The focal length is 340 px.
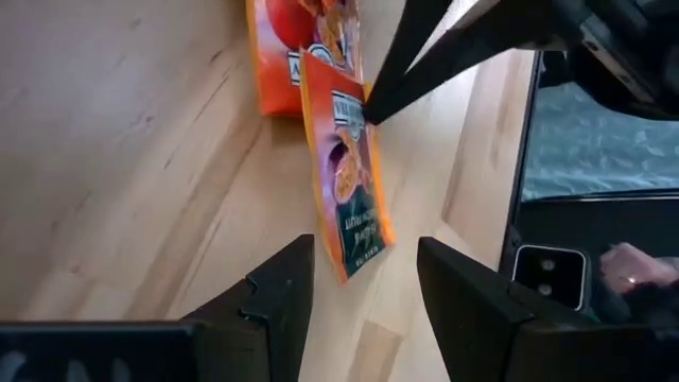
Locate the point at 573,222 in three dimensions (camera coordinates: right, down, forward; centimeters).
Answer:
(109.3, 13.3, 160.7)

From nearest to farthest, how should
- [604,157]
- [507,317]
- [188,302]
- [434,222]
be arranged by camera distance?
[507,317], [188,302], [434,222], [604,157]

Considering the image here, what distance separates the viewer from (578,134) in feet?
6.983

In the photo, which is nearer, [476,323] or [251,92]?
[476,323]

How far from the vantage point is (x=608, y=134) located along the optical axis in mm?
2002

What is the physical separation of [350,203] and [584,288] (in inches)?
7.26

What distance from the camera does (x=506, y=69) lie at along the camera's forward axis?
0.285m

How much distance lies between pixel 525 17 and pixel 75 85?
14.1cm

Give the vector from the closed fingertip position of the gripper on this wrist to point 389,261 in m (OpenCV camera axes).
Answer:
(0.013, 0.014, 0.059)

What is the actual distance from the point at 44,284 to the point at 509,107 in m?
0.310

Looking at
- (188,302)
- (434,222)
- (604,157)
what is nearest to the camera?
(188,302)

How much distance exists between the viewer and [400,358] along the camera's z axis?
173 millimetres

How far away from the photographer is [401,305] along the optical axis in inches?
6.89

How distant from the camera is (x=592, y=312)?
0.723ft

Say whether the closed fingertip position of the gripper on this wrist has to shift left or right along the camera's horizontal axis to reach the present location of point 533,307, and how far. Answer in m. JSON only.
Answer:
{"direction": "right", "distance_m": 0.026}

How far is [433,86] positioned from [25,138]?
0.134 metres

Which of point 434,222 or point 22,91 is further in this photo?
point 434,222

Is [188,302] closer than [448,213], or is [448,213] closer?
[188,302]

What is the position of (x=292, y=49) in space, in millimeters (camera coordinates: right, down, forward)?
(-17, -51, 120)

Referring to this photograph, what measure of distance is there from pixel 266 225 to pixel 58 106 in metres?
0.066

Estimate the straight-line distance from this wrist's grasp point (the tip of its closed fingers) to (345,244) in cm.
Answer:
2.7

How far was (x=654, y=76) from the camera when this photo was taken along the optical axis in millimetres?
122

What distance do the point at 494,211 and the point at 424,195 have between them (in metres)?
0.098

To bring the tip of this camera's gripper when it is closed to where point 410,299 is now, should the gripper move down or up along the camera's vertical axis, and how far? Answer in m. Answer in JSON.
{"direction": "down", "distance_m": 0.036}

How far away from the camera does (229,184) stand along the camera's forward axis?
11.1cm

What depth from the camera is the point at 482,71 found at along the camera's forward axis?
0.822 feet

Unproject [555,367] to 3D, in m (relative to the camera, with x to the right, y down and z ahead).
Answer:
(0.031, 0.026, 0.050)
